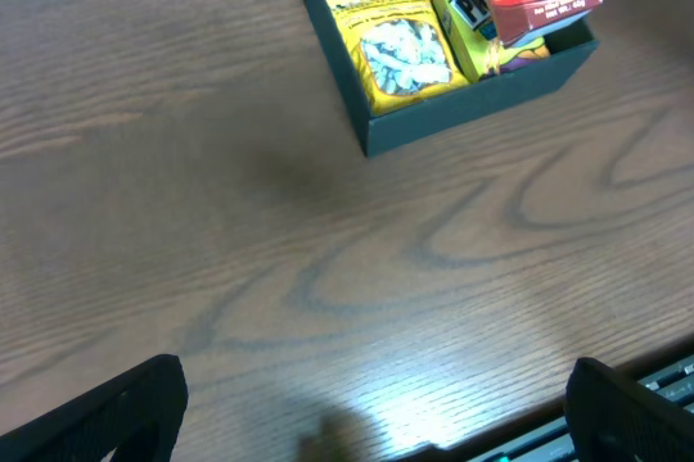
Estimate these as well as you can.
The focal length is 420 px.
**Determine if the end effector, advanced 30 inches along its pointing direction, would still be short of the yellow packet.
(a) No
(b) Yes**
(a) No

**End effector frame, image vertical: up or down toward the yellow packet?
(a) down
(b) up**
(b) up

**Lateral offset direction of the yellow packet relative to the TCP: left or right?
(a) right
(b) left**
(a) right

